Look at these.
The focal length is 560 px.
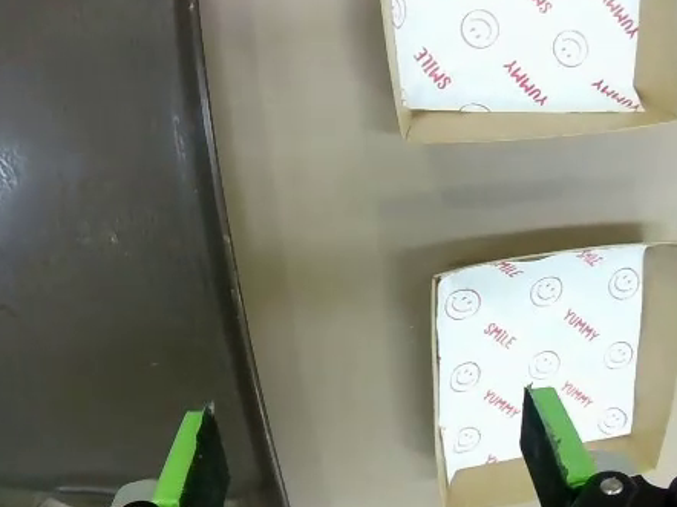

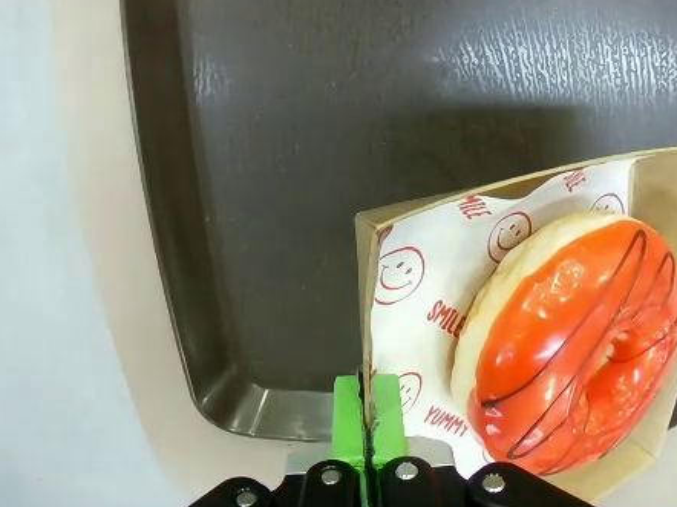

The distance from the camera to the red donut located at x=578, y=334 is 14 cm.
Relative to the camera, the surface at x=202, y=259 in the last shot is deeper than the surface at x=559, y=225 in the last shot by 15 cm.
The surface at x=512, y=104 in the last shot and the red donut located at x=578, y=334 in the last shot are 13 cm apart.
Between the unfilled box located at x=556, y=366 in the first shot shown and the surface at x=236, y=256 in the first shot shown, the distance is 18 cm.
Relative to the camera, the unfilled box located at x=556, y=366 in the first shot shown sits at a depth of 28 cm.
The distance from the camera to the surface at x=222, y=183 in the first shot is 25 cm.
